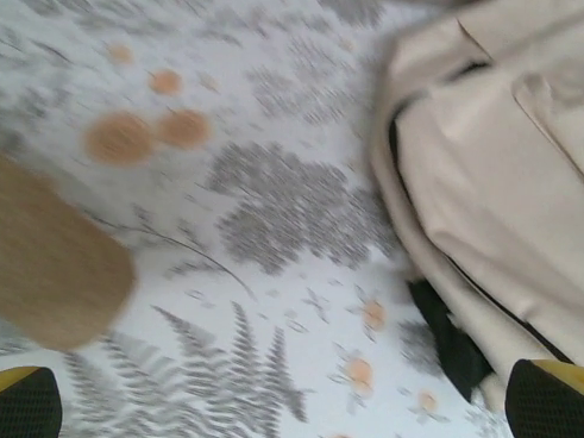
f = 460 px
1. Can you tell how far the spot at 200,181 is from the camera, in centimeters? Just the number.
28.5
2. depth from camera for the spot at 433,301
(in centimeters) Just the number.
26.4
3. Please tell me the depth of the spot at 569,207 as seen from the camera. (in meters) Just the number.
0.322
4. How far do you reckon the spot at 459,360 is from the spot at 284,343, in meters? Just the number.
0.093
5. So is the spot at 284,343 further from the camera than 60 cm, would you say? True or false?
false
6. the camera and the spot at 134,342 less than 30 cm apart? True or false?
true
